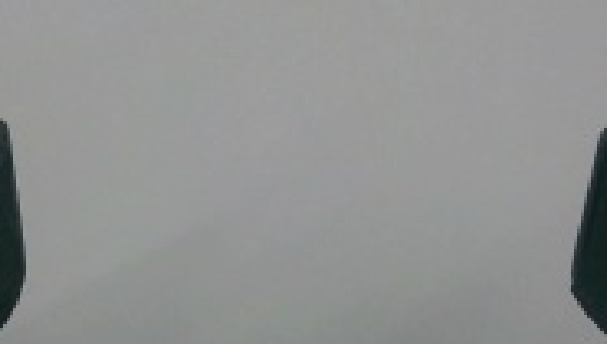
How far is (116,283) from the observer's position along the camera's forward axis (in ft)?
0.63

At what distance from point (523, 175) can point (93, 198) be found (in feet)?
0.43

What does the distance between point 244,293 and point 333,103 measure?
0.08 m

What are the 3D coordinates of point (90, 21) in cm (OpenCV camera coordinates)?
(-8.6, -6.0, 28.3)

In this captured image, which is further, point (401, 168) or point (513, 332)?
point (401, 168)

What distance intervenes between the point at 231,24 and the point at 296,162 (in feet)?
0.27

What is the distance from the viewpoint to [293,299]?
189mm

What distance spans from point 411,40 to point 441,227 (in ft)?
0.29

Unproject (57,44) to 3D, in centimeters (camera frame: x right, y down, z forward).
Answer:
(-9.6, -5.0, 27.2)

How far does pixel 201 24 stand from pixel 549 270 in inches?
6.27

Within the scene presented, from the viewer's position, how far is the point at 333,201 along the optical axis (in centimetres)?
21.4

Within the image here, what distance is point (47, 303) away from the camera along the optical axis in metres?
0.19

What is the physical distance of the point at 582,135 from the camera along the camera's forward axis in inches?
9.16

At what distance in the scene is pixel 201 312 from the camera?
18.6cm

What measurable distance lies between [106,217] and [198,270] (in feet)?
0.12

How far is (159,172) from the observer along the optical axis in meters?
0.22

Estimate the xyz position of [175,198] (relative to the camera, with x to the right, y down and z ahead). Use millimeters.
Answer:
(-39, 8, 215)

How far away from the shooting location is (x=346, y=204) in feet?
0.70

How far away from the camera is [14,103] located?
24.7 centimetres
